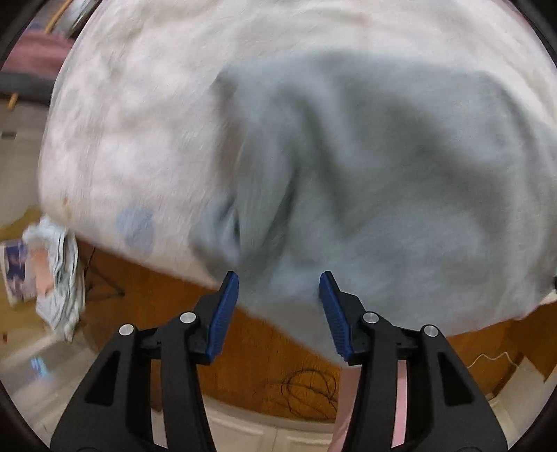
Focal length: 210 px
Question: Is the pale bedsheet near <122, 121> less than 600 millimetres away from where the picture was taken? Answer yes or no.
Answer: yes

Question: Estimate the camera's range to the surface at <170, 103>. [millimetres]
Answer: Looks like 227 millimetres.

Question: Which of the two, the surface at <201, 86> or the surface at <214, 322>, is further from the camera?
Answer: The surface at <201, 86> is farther.

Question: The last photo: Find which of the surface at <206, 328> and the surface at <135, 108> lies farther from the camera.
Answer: The more distant is the surface at <135, 108>.

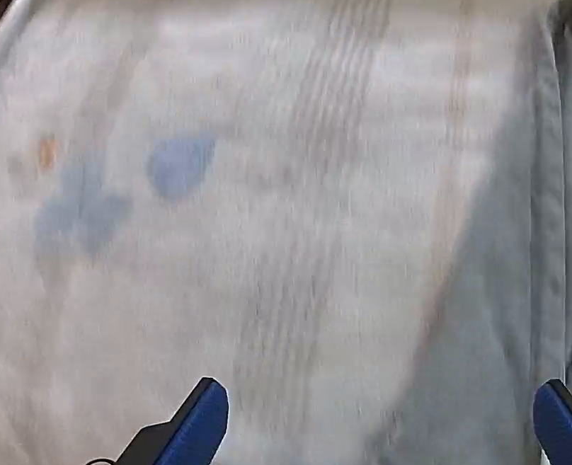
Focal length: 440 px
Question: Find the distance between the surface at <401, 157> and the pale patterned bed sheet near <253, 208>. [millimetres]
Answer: They're about 106 millimetres apart.

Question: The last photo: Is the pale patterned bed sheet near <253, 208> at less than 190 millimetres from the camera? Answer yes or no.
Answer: no

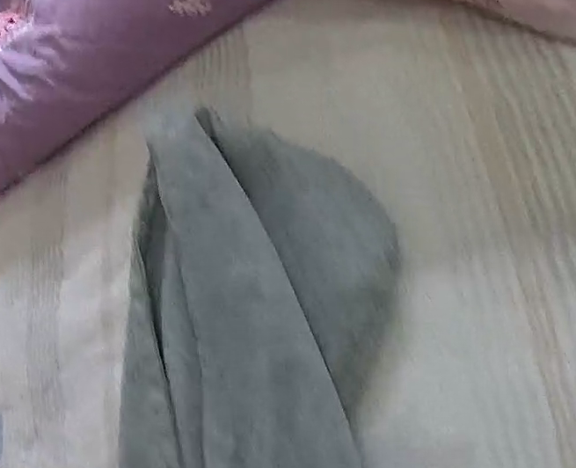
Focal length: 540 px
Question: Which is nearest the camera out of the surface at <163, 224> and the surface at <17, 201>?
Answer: Closer: the surface at <163, 224>

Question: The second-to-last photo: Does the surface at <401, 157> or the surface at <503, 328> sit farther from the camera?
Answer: It would be the surface at <401, 157>.

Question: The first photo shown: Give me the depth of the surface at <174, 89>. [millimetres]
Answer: Looks like 223 millimetres.

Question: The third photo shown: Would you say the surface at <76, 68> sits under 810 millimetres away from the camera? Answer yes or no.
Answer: yes

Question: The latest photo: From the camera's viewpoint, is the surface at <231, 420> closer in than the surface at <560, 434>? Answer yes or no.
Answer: no

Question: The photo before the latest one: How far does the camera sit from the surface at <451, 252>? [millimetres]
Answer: 256 millimetres, roughly.

